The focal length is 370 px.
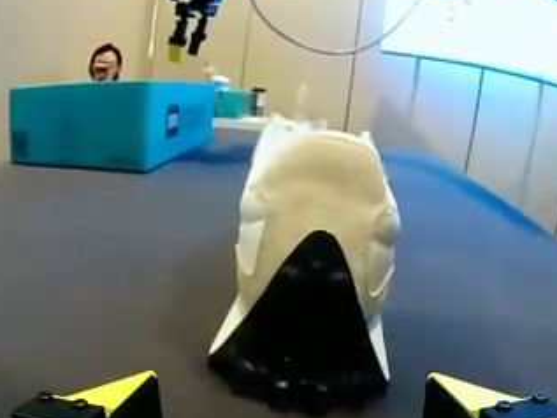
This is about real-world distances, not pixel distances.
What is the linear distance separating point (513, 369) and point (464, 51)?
1774 millimetres

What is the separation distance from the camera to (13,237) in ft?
0.948

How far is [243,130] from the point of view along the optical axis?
109.8cm

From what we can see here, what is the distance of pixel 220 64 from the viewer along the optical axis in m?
2.583

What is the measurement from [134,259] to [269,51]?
243.3 centimetres

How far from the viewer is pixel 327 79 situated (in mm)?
2341

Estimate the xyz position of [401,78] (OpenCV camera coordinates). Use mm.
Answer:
(760, -836, 2150)

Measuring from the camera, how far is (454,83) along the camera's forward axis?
2.029m

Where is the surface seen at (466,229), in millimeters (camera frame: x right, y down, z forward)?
(246, 23, 444)

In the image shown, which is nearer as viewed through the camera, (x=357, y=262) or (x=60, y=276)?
(x=357, y=262)

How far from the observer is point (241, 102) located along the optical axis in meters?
2.002

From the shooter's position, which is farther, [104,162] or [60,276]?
[104,162]

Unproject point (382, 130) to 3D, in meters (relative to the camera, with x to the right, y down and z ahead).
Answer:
(0.659, -0.510, 2.291)

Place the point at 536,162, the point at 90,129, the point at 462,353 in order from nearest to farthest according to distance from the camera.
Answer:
1. the point at 462,353
2. the point at 90,129
3. the point at 536,162

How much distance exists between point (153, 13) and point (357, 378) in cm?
320.7

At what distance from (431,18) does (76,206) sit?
183.6 cm

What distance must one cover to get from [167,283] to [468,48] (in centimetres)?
181.3

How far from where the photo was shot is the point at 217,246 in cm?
32.3

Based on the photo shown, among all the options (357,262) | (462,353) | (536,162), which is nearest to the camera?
(357,262)

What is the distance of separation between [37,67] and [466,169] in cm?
288.0

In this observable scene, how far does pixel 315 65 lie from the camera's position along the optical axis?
2.349 metres

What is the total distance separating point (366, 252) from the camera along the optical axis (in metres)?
0.150

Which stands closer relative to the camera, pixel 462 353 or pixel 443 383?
pixel 443 383
